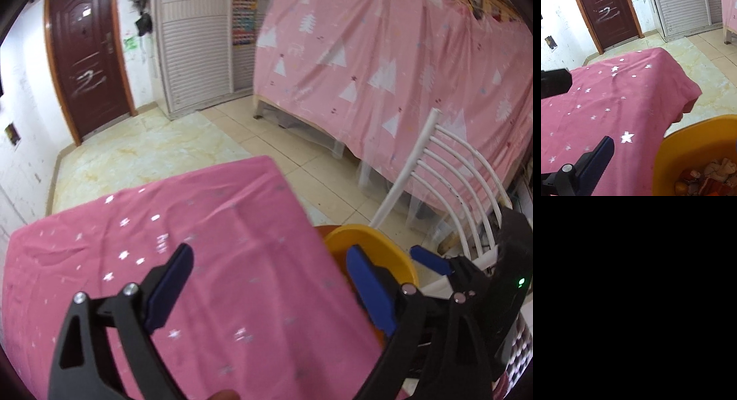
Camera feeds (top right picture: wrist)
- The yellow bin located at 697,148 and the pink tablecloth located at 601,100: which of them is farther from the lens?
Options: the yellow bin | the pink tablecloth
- the yellow bin
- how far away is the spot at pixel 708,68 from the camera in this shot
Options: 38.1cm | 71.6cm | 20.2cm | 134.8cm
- 134.8cm
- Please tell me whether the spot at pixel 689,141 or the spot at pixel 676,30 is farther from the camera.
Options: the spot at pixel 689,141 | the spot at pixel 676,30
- the spot at pixel 676,30
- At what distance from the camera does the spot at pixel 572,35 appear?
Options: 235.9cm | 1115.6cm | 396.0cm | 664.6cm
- 235.9cm
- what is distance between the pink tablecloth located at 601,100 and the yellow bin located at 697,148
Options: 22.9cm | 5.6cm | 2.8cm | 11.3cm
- 22.9cm
